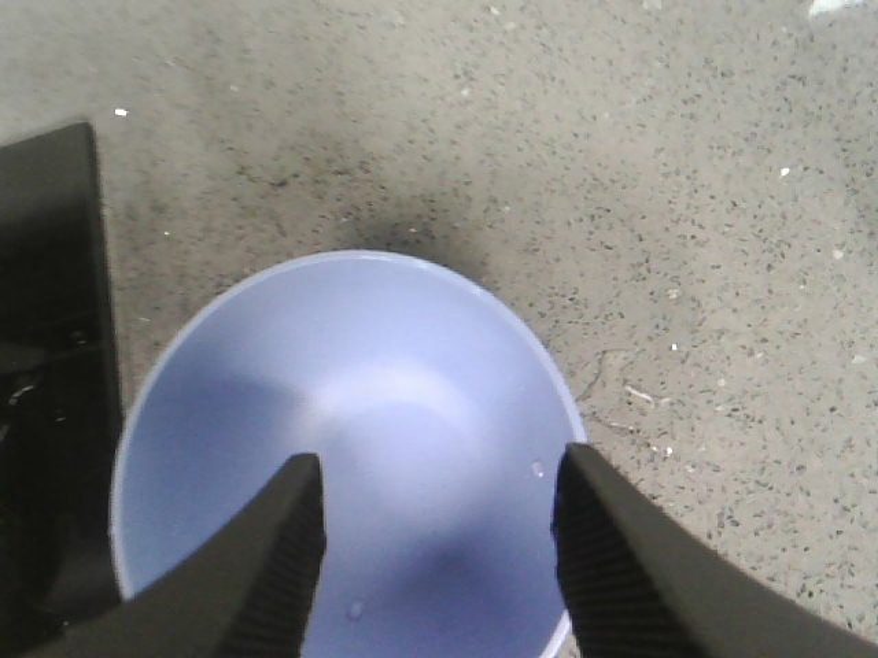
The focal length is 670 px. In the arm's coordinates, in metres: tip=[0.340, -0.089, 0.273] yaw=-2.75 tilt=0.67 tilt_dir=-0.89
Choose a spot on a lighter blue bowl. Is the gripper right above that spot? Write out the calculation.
Lighter blue bowl: pixel (376, 362)
Where the gripper would land: (526, 500)
Offset right in the image ≈ -0.060 m
Offset up in the image ≈ 0.057 m
Image right, in the arm's axes = (cos(yaw), sin(yaw)) = (cos(-2.75), sin(-2.75)) = (-0.924, -0.382)
Image up, in the arm's axes = (-sin(yaw), cos(yaw)) = (0.382, -0.924)
Move = offset right * image right + offset up * image up = -0.060 * (-0.924, -0.382) + 0.057 * (0.382, -0.924) = (0.077, -0.030) m
Goal = tip + move = (0.340, -0.089) + (0.077, -0.030) = (0.417, -0.119) m
Length of the move = sqrt(0.077^2 + (-0.030)^2) = 0.083 m
Lined up (within 0.02 m)? 0.083 >= 0.02, so no
